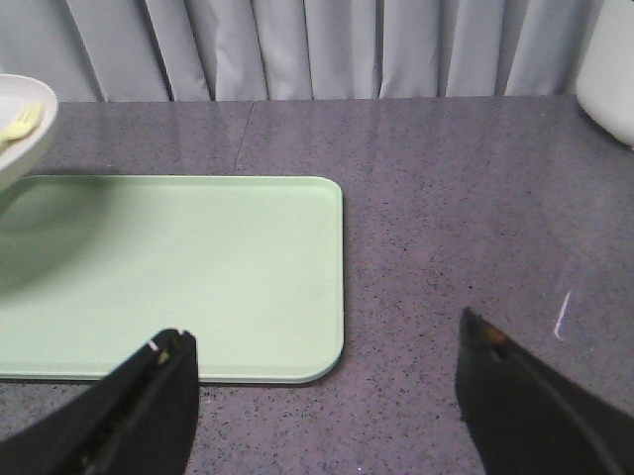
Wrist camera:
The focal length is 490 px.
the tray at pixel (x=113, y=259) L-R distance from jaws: Left: 19 cm
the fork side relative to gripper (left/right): Left
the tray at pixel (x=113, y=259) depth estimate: 45 cm
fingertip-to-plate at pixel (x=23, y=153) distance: 38 cm
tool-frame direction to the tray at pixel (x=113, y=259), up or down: Down
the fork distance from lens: 45 cm
